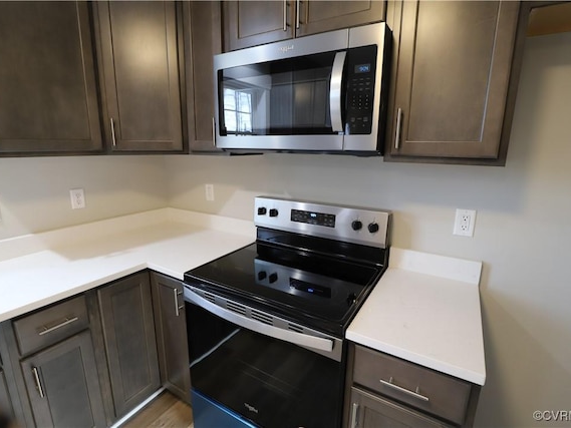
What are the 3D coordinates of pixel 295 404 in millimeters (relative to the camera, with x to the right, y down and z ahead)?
(36, 719, 1163)

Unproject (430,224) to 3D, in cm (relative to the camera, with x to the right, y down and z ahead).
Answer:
(64, 4, 140)

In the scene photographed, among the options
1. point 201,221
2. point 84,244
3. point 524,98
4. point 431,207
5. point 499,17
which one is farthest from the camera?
point 201,221

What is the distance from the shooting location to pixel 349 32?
106 centimetres

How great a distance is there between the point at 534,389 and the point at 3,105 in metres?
2.41

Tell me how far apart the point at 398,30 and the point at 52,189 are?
5.92 feet

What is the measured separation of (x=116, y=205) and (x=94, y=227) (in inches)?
7.7

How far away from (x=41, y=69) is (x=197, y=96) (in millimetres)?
626

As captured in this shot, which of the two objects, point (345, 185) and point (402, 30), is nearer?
point (402, 30)

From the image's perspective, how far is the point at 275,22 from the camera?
1.22m

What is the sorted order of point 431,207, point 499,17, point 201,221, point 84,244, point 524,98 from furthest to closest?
point 201,221
point 84,244
point 431,207
point 524,98
point 499,17

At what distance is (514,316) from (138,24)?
2.12 m

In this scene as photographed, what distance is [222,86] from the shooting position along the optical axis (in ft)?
4.51

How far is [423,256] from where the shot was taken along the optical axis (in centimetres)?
142

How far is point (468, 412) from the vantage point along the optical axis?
87 centimetres

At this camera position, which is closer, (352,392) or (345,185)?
(352,392)

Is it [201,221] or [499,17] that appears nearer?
[499,17]

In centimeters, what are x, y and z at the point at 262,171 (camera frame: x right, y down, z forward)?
(-14, -25, 180)

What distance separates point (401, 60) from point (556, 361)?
1.33 metres

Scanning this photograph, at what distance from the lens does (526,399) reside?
4.45ft

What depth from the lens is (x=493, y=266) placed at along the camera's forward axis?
1.31 metres

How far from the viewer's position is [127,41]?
1423mm

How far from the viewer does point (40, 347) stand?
1.17m
